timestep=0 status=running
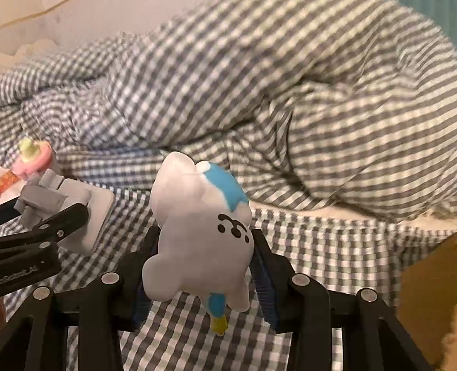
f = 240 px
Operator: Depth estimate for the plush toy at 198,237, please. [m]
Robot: 0.093
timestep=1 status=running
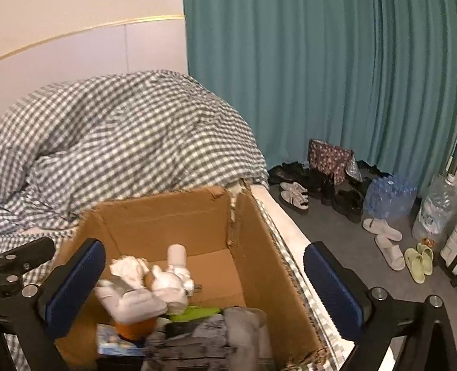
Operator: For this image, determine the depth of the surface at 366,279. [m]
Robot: 1.007
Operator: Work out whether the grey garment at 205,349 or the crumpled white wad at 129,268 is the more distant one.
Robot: crumpled white wad
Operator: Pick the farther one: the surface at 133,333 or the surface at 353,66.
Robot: surface at 353,66
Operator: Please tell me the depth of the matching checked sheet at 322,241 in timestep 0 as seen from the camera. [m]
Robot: 0.317
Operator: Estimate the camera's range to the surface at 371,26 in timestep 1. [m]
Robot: 1.381
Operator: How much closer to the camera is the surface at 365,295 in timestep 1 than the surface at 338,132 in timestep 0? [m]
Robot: 0.197
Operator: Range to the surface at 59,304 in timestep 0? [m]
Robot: 0.060
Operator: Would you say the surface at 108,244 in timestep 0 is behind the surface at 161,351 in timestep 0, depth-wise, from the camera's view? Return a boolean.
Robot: True
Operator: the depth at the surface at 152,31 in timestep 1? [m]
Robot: 1.048
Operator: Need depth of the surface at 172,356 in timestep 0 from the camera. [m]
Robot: 0.210
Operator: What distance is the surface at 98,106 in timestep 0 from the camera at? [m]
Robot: 0.344
